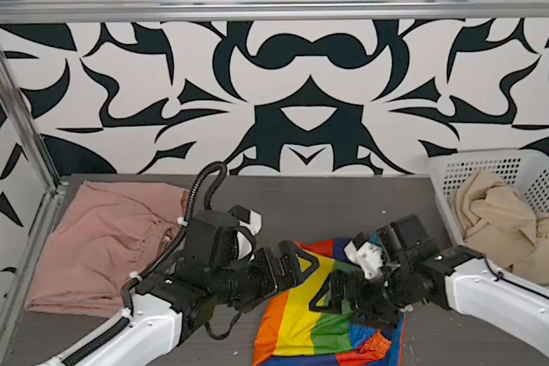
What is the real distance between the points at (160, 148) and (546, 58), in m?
0.834
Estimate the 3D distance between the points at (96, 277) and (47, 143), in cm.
38.7
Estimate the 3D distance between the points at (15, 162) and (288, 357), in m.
0.730
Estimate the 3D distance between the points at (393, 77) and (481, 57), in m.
0.173
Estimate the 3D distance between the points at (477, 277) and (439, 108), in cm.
62.3
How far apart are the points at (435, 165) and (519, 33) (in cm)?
29.4
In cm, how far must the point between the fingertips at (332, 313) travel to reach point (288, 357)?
10.7
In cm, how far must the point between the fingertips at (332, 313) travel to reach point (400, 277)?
16.8
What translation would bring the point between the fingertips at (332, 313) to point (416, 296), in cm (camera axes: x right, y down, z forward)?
9.5, -5.0, -19.0
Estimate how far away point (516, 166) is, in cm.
117.5
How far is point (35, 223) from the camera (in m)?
1.229
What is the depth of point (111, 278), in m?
1.027
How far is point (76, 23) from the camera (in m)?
1.011
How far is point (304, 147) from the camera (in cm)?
123.2
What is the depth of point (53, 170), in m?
1.258
